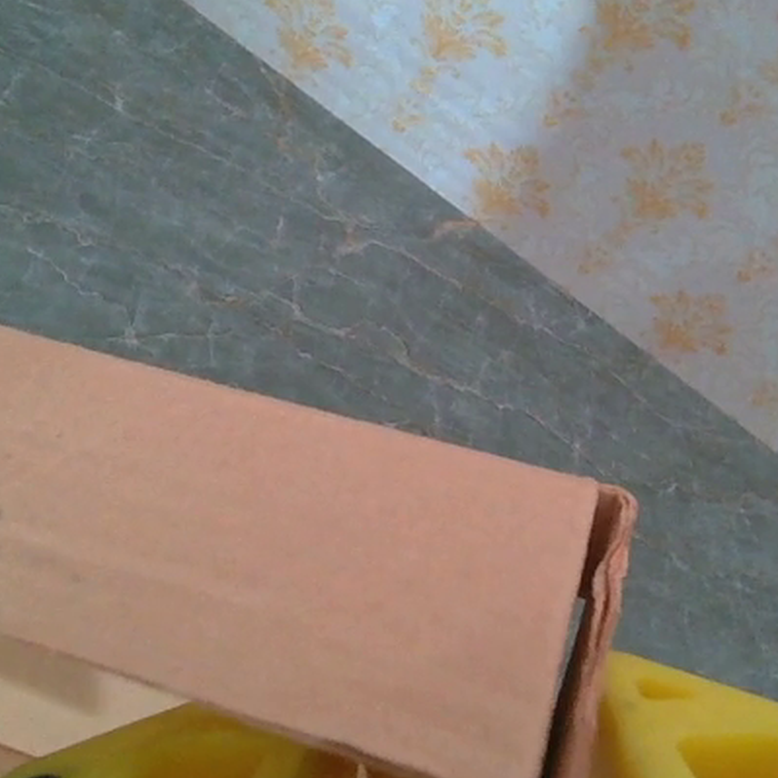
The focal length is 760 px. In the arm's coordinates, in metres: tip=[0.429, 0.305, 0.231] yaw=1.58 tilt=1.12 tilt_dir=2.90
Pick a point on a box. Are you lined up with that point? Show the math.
Box: pixel (225, 523)
Spot straight below the gripper: (467, 685)
Gap right in the image ≈ -0.036 m
Gap up in the image ≈ 0.004 m
Image right, in the arm's axes = (cos(yaw), sin(yaw)) = (cos(1.58), sin(1.58)) = (-0.009, 1.000)
Image up, in the arm's axes = (-sin(yaw), cos(yaw)) = (-1.000, -0.009)
Move = gap right × image right + gap up × image up = -0.036 × (-0.009, 1.000) + 0.004 × (-1.000, -0.009) = (-0.004, -0.036) m
New position = tip + move = (0.429, 0.305) + (-0.004, -0.036) = (0.425, 0.269) m
Distance to move = √((-0.004)² + (-0.036)²) = 0.036 m
Lined up (within 0.02 m)? 0.036 ≥ 0.02, so no
